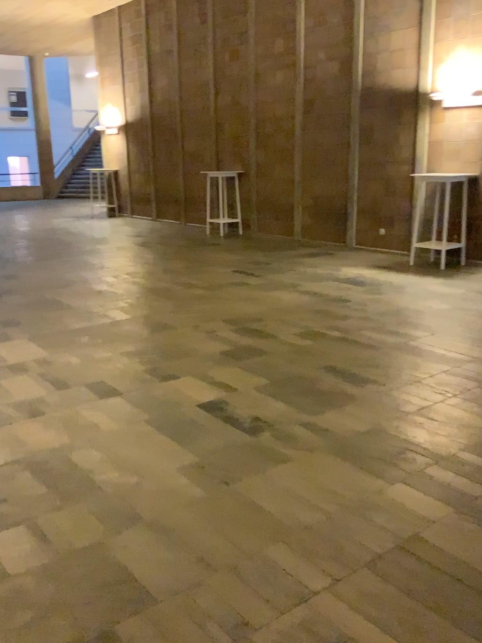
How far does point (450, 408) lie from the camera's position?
3.73 meters

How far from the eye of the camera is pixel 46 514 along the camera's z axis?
8.75 ft

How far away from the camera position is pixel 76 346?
4836mm

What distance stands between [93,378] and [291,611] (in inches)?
97.6

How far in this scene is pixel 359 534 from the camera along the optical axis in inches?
99.2

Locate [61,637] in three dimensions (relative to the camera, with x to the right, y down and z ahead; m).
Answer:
(-0.57, 1.00, 1.99)

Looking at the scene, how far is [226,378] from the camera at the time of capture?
13.8ft

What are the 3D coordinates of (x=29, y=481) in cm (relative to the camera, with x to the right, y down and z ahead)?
(-99, 75, 293)

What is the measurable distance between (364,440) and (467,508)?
72cm

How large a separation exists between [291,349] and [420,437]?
157cm

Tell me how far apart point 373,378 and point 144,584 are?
238 cm

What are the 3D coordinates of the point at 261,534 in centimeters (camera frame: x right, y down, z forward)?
(8, 86, 253)

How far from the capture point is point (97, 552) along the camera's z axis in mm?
2408

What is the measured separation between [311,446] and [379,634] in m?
1.32

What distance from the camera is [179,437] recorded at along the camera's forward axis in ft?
11.1

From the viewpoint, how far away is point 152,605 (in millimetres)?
2130

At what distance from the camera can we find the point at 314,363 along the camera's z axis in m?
4.47

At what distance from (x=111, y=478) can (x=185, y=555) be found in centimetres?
70
